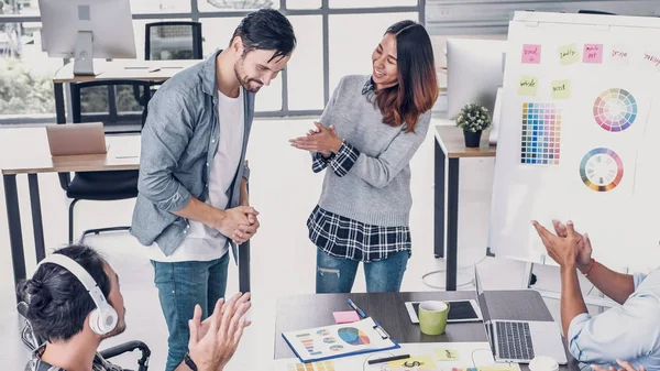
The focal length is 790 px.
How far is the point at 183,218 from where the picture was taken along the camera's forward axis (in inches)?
91.4

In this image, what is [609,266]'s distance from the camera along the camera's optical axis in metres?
3.24

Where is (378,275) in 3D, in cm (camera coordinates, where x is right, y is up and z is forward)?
(16, -30, 265)

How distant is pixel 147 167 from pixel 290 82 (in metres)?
5.90

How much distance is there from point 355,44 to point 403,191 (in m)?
5.54

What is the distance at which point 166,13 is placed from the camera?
771 centimetres

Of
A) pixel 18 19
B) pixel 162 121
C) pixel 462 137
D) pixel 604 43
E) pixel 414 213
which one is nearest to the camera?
pixel 162 121

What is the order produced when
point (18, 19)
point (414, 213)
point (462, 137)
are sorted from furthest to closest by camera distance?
1. point (18, 19)
2. point (414, 213)
3. point (462, 137)

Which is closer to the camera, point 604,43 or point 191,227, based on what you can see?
point 191,227

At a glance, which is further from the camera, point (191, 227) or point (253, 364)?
point (253, 364)

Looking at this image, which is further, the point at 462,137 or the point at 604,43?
the point at 462,137

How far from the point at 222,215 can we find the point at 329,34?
230 inches

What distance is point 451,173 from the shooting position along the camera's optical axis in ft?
12.1

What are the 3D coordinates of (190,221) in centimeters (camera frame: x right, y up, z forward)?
(-41, -11, 235)

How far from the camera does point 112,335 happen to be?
172 centimetres

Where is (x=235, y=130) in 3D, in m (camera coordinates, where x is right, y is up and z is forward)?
(-0.28, 0.16, 2.36)

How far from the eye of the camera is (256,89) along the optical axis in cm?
226

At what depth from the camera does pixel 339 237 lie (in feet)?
8.56

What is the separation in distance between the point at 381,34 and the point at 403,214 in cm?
572

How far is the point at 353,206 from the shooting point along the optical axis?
2604 millimetres

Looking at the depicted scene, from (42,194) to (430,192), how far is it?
2765mm

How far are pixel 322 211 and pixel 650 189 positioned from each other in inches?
53.4

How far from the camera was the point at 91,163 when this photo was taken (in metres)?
3.66
